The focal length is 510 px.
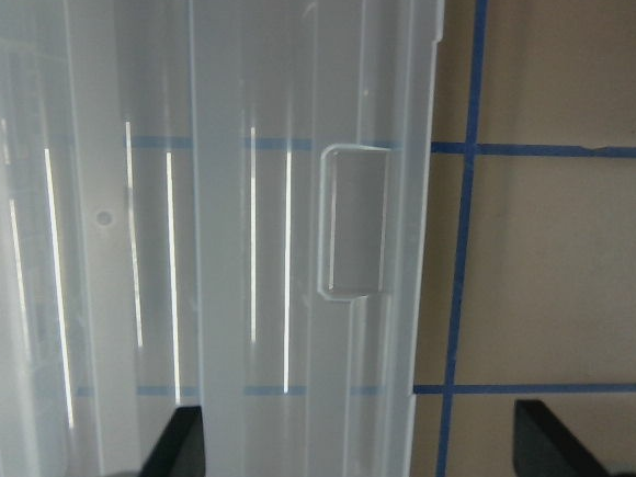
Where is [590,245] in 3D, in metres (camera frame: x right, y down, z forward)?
(0.259, 0.006, 0.485)

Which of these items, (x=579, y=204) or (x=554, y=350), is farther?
(x=554, y=350)

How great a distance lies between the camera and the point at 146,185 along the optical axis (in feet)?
1.483

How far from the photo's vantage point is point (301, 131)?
0.448 metres

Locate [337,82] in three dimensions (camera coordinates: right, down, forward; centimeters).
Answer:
(1.7, -13.5, 43.9)

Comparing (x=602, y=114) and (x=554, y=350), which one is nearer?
(x=602, y=114)

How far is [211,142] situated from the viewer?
0.446 meters

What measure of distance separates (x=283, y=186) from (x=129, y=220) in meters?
0.141

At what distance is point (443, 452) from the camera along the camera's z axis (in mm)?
532

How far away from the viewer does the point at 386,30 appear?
431mm

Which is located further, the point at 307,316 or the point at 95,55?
the point at 307,316

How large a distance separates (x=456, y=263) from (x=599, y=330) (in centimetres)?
16.4

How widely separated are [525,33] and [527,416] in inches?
15.56

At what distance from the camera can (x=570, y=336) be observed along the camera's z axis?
1.662ft

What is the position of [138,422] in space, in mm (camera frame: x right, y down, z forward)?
(-177, 182, 507)

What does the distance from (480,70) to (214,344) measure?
1.148 ft

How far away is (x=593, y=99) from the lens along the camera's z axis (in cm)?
45.3

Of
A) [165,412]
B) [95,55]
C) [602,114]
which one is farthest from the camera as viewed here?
[165,412]

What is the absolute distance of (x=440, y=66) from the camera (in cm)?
44.1

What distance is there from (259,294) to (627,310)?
0.362 meters

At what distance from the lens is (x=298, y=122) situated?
0.446 m

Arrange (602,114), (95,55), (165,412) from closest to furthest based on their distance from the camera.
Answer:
(95,55) < (602,114) < (165,412)

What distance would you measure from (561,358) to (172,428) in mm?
478
